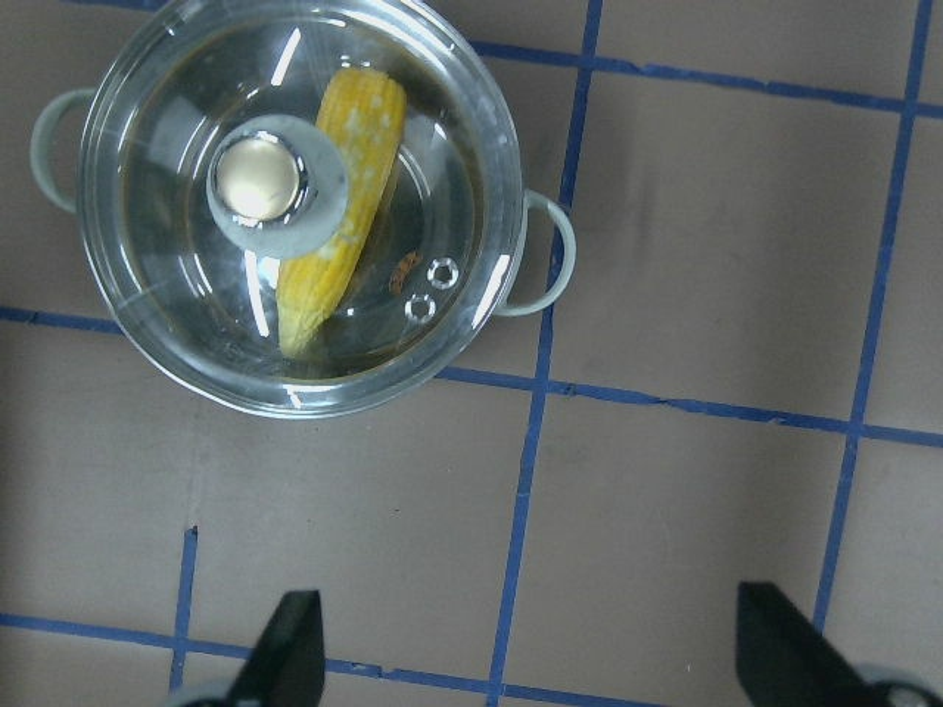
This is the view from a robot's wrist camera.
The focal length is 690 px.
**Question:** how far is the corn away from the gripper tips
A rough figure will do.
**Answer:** 32 cm

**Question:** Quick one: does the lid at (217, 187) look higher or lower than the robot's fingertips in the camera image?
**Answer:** higher

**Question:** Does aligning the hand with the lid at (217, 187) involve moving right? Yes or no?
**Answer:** no

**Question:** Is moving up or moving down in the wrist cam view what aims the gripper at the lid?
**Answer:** up

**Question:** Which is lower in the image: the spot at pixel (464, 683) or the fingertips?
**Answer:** the spot at pixel (464, 683)

